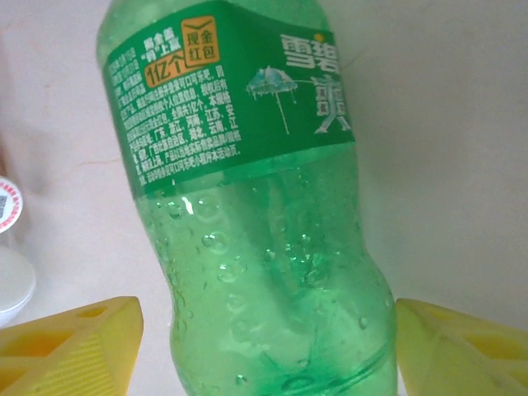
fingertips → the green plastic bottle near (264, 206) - 4.4 cm
